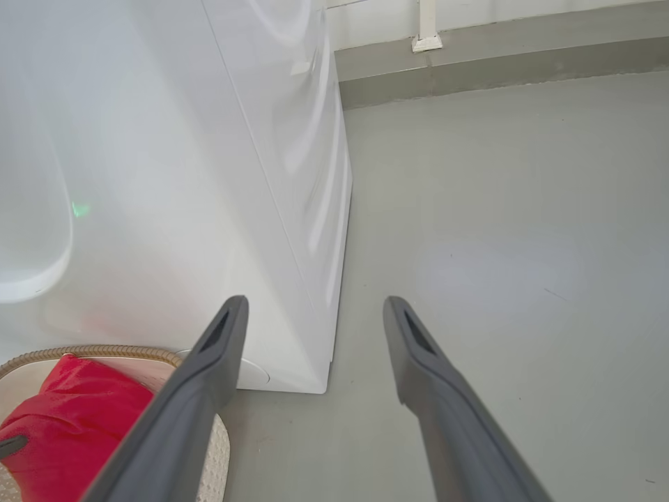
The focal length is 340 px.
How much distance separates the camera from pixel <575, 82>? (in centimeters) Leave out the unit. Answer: 81.7
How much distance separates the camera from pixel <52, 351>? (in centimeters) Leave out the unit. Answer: 35.1
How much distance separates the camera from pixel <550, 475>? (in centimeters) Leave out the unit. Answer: 31.7
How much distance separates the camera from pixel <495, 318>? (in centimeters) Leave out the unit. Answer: 44.6
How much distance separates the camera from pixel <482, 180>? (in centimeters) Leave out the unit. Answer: 64.5
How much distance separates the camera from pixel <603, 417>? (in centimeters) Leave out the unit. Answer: 34.8
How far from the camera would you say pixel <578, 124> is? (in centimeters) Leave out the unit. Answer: 70.7
